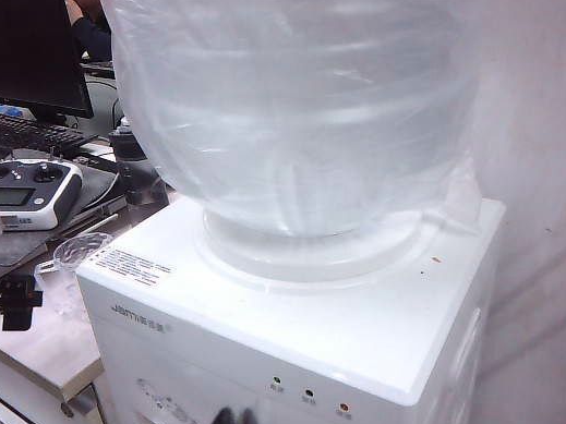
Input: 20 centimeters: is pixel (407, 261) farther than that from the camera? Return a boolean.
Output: true
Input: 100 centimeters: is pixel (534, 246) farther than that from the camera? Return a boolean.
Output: false
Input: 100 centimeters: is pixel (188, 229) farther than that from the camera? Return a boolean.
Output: false
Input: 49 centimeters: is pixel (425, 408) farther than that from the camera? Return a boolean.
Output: false
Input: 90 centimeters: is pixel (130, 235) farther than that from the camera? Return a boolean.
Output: false
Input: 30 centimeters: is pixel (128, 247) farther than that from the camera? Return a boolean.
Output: true
